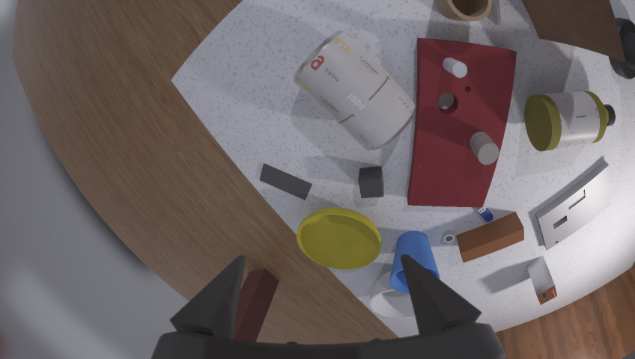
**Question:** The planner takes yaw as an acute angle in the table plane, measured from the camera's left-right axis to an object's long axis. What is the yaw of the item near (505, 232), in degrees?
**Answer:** 35

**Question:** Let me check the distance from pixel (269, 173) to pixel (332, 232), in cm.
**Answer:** 14.6

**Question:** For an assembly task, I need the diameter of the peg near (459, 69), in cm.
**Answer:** 1.5

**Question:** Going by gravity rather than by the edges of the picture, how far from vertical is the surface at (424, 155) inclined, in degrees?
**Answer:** 90

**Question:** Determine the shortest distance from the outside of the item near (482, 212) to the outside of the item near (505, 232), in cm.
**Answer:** 0.8

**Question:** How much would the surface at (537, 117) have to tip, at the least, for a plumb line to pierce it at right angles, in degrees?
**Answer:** 90

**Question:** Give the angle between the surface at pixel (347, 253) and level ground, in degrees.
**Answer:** 35

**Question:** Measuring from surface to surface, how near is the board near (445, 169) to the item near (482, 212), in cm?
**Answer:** 1.0

